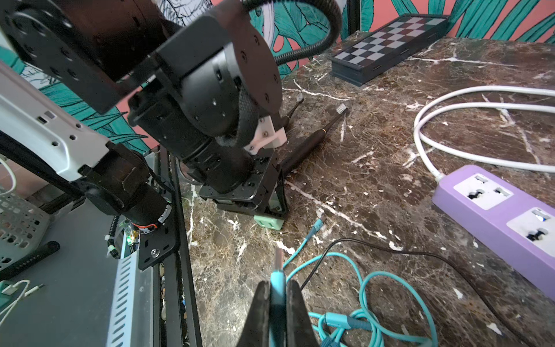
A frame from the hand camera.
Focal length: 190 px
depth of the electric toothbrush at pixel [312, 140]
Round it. 36cm.
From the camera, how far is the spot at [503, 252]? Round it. Estimated at 18cm.
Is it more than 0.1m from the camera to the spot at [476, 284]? yes
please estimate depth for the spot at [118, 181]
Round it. I'd say 29cm.
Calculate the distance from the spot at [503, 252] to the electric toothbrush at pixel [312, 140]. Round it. Close to 26cm.
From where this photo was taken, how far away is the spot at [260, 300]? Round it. The spot at [260, 300] sits about 8cm away.
